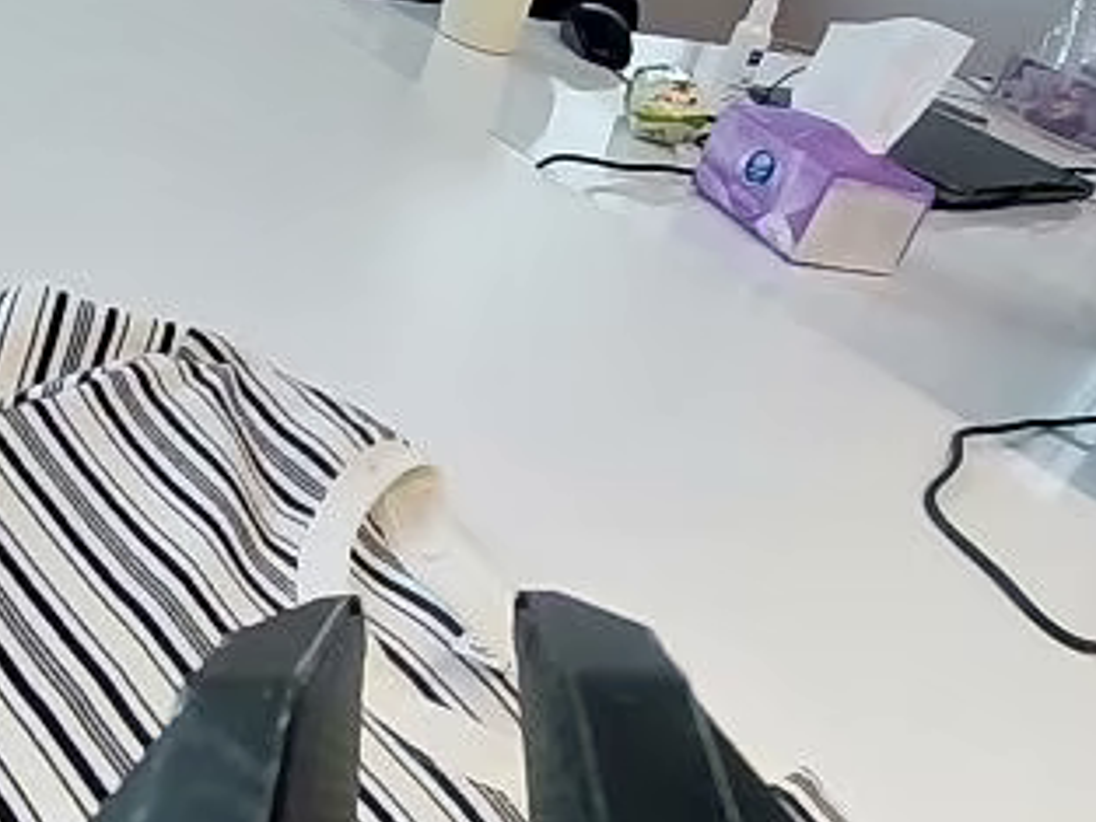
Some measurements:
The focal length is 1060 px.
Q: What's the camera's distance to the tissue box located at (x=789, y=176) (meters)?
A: approx. 0.684 meters
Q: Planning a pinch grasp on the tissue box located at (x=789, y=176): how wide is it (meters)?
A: approx. 0.085 meters
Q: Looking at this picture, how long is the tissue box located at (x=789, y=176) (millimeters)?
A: approx. 151 millimeters
